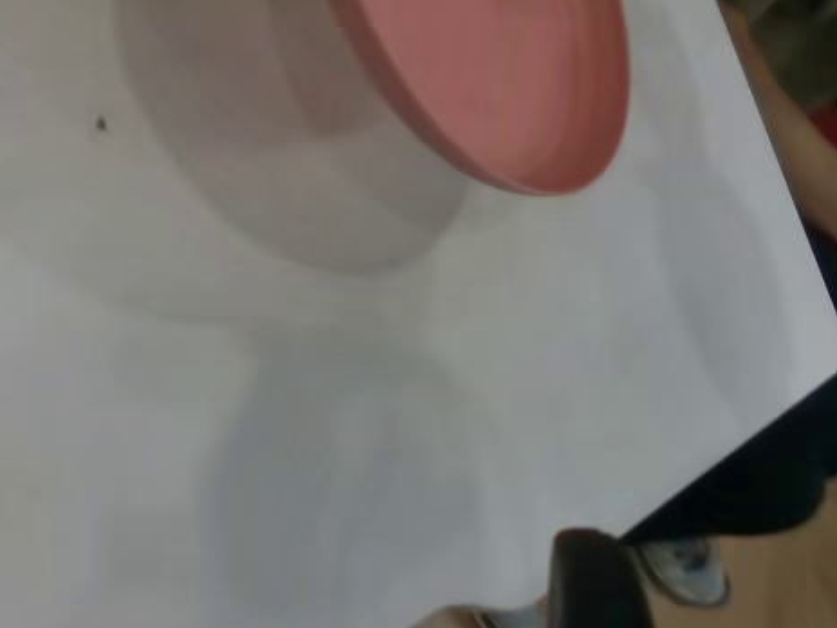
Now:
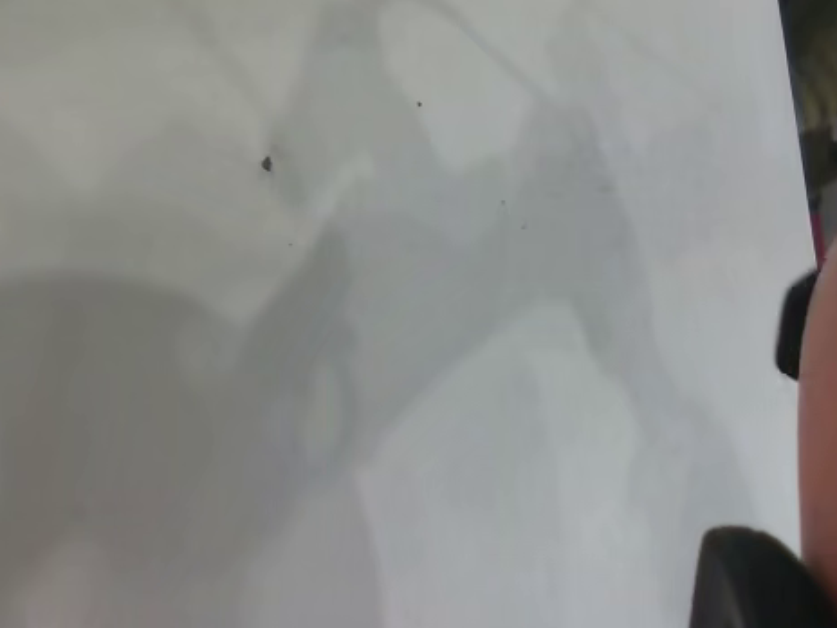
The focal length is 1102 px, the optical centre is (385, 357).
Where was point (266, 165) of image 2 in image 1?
[101, 124]
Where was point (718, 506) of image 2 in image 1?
[650, 359]
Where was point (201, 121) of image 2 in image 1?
[33, 97]
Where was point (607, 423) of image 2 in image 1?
[496, 294]
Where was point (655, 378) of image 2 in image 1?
[552, 253]
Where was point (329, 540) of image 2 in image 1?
[198, 396]
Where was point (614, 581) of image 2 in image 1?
[522, 425]
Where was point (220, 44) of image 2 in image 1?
[44, 39]
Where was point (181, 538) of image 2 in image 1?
[57, 397]
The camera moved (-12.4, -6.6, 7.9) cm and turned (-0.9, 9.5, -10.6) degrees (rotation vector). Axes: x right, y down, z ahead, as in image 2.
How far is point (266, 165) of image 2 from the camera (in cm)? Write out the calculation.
Same point in image 1: (101, 124)
Lens distortion: small
Corrected for the turn = (101, 124) rotated by (0.9, -9.5, 10.6) degrees = (-51, 24)
Parallax in x = -51 - 266 = -317 px
Pixels from centre = -51 - 385 = -436 px
Depth = (focal length * move right - pixels from centre * move ahead) / parallax = (1102 * (-12.4) - (-436) * 7.9) / (-317) = (-13664.8 - (-3444.4)) / (-317) = -10220.4 / (-317) = 32.2 cm
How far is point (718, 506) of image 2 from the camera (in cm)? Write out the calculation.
Same point in image 1: (650, 359)
Lens distortion: small
Corrected for the turn = (650, 359) rotated by (0.9, -9.5, 10.6) degrees = (460, 373)
Parallax in x = 460 - 718 = -258 px
Pixels from centre = 460 - 385 = 75 px
Depth = (focal length * move right - pixels from centre * move ahead) / parallax = (1102 * (-12.4) - 75 * 7.9) / (-258) = (-13664.8 - 592.5) / (-258) = -14257.3 / (-258) = 55.3 cm
